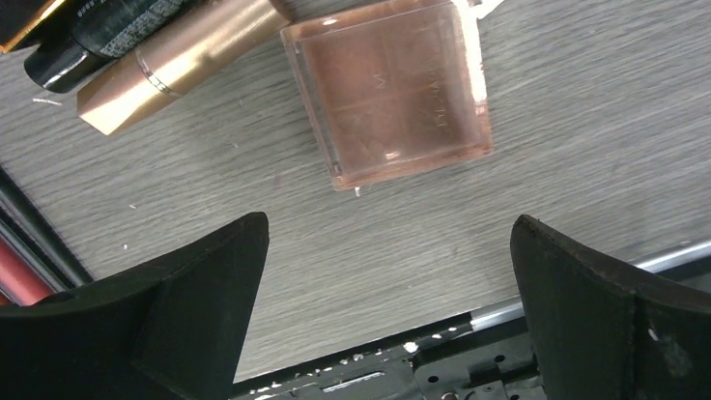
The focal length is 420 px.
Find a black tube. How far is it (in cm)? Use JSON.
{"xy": [135, 9], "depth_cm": 12.7}
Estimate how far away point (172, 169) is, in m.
0.17
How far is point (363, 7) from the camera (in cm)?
14.3
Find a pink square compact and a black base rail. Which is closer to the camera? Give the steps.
Pink square compact: pixel (388, 83), depth ~ 15.4 cm
Black base rail: pixel (473, 361), depth ~ 23.8 cm
Compare the depths: 15.4 < 23.8
Closer: pink square compact
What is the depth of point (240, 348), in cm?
12.5
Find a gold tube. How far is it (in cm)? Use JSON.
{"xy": [184, 50], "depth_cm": 13.5}
